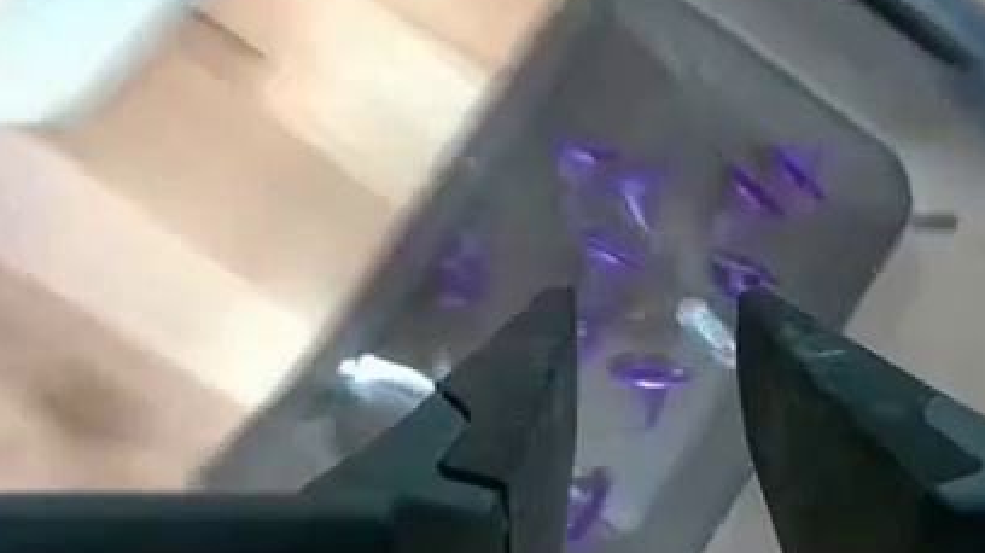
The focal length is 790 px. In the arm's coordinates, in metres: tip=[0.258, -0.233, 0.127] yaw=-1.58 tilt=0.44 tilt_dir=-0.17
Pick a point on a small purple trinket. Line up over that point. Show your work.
Small purple trinket: at (592, 484)
Going straight down, the gripper lands at: (604, 293)
Error right in the image: about -0.003 m
Error up in the image: about -0.057 m
Image right, in the arm's axes = (cos(yaw), sin(yaw)) = (cos(-1.58), sin(-1.58)) = (-0.009, -1.000)
Image up, in the arm's axes = (-sin(yaw), cos(yaw)) = (1.000, -0.009)
Move = error right * image right + error up * image up = -0.003 * (-0.009, -1.000) + (-0.057) * (1.000, -0.009) = (-0.057, 0.004) m
Goal = tip + move = (0.258, -0.233) + (-0.057, 0.004) = (0.201, -0.229) m
Length of the move = sqrt((-0.057)^2 + 0.004^2) = 0.057 m
Lined up before moving (within 0.02 m)? 0.057 >= 0.02, so no
